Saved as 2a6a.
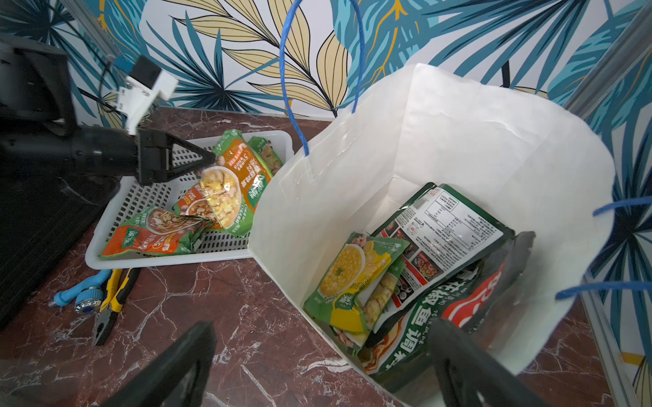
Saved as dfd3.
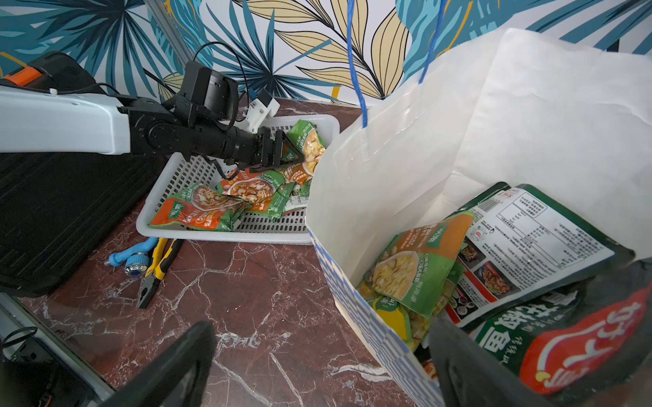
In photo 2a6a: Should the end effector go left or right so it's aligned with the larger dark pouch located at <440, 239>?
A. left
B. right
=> B.
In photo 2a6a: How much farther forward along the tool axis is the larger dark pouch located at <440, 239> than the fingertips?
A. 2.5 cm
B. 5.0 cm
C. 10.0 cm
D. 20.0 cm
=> D.
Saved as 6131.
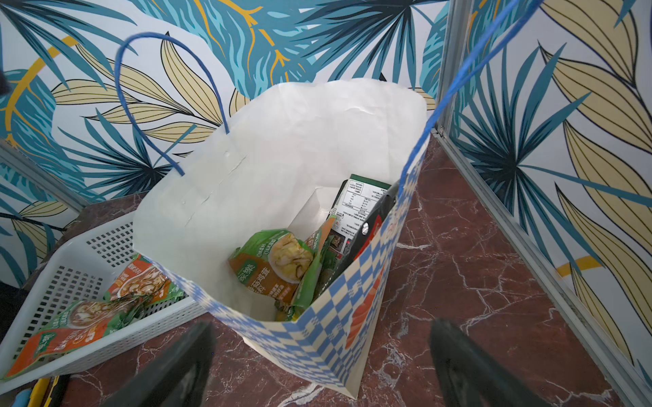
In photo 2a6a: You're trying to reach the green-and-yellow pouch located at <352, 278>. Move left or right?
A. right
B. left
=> A.
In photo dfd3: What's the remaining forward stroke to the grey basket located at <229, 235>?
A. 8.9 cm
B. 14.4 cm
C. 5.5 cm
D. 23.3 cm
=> D.
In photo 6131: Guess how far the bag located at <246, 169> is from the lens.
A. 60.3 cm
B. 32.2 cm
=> B.
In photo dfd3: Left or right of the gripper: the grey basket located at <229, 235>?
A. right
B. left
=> B.
